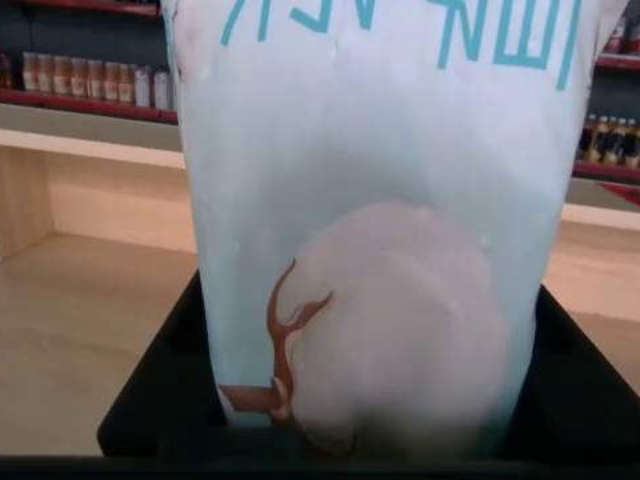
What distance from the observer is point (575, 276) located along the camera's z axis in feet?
1.67

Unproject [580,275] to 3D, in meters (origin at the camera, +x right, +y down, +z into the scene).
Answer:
(0.305, 0.041, 0.506)

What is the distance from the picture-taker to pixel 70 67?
6.179 ft

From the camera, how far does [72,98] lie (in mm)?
1927

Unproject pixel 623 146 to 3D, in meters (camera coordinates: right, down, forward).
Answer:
(1.141, -0.354, 1.626)

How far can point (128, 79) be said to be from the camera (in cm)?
188.9

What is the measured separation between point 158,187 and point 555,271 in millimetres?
484

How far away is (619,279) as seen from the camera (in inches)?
19.79

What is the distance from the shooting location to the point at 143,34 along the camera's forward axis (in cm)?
197.3

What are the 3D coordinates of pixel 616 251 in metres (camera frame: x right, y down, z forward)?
(0.334, 0.013, 0.487)

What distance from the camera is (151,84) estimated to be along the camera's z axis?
6.243 ft

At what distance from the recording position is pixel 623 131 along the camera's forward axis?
1.60m

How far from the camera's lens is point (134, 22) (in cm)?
195.3
